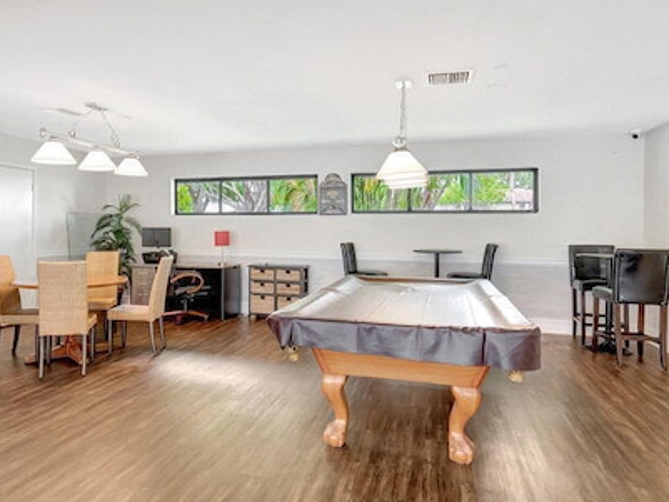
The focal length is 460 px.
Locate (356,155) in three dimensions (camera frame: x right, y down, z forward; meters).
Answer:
(0.29, -1.42, 6.81)

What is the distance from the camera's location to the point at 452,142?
6512 mm

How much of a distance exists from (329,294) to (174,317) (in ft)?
12.6

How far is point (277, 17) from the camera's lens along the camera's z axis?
8.35 ft

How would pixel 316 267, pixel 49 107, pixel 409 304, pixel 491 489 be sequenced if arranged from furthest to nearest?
pixel 316 267 > pixel 49 107 > pixel 409 304 > pixel 491 489

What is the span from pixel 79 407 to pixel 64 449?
67 cm

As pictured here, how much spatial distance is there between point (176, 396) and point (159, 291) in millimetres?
1473

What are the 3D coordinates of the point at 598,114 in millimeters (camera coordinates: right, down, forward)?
(2691, -1426, 4991)

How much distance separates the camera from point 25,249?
19.4 ft

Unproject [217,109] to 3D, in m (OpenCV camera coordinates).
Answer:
(-1.20, -1.44, 4.50)

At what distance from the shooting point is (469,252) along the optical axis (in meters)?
6.50

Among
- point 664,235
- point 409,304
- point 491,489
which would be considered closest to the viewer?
point 491,489

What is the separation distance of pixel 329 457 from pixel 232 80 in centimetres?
287

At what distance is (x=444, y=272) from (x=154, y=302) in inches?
152

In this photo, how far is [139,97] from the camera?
4.01 metres

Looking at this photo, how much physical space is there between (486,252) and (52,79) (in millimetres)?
5061

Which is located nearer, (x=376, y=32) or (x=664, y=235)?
(x=376, y=32)

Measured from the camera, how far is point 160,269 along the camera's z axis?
4535 millimetres

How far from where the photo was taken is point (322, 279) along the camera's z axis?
6918 mm

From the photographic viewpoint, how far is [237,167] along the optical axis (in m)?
7.20

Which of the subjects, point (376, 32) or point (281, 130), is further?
point (281, 130)

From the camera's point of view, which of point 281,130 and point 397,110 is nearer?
point 397,110

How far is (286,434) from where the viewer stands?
116 inches
